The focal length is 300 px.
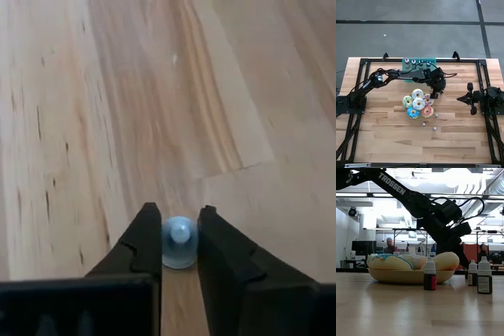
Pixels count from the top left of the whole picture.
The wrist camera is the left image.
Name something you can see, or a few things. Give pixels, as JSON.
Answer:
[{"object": "tiny pale-capped food coloring bottle", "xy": [178, 237]}]

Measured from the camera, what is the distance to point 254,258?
6.9cm

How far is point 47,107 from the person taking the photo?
161 millimetres

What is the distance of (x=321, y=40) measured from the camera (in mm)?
178

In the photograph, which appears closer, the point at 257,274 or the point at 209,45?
the point at 257,274

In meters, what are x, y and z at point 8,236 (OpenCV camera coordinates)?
(-0.073, 0.032, 0.137)

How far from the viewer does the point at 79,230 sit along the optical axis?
0.138m

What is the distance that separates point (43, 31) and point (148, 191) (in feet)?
0.392

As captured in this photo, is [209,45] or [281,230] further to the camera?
[209,45]

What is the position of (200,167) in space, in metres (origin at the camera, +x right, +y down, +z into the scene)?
(0.016, 0.000, 0.149)

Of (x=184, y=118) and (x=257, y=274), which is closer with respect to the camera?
(x=257, y=274)

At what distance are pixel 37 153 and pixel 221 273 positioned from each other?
0.382 feet

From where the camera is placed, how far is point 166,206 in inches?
5.60

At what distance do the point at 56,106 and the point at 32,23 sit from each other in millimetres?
62

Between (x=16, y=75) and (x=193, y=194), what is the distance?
12.0cm

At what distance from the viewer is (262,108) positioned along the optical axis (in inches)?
6.36

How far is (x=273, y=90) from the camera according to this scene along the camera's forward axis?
166mm

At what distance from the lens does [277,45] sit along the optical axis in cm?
17.7
